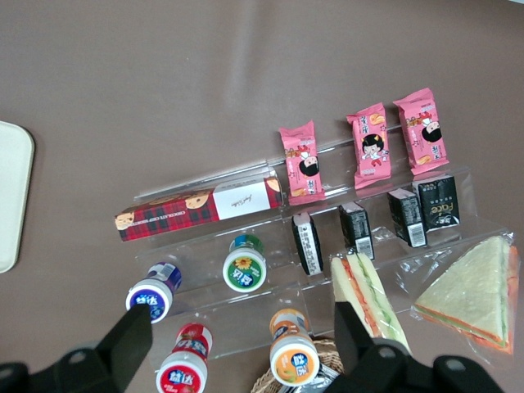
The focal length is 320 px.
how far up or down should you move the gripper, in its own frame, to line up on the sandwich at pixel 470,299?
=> 9.3cm down
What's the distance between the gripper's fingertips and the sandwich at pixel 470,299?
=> 33.4cm
